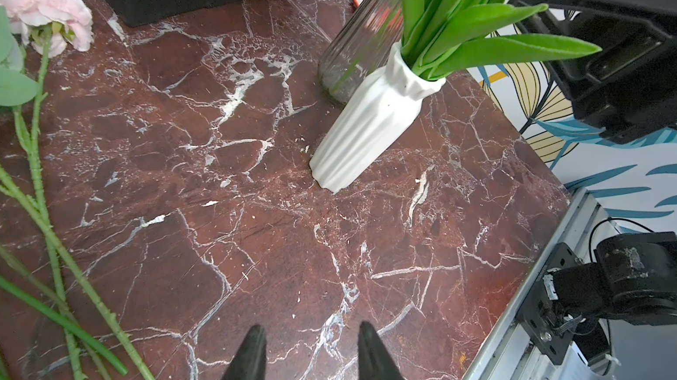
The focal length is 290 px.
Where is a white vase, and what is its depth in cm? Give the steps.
Position in the image: (382, 109)
Endpoints: (347, 103), (393, 142)
Size in the image = √((393 - 347)² + (142 - 103)²) = 60 px
Actual size ≈ 5.6 cm
Distance from the camera = focal length × actual size / size in the image = 290 × 5.6 / 60 = 27.1 cm
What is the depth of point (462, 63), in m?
0.207
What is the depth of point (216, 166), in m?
0.334
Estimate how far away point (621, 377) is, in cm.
42.1
